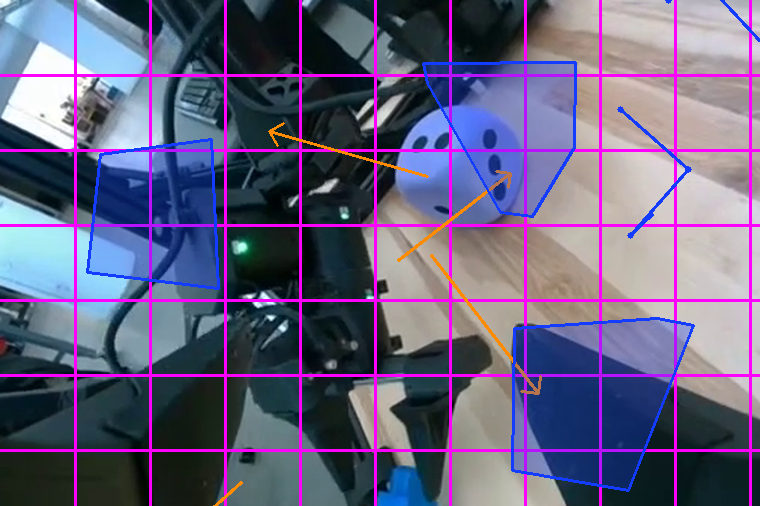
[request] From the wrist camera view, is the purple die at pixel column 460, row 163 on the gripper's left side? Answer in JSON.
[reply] {"estimate": false}
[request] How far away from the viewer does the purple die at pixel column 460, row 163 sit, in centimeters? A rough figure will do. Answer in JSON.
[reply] {"estimate_cm": 38}
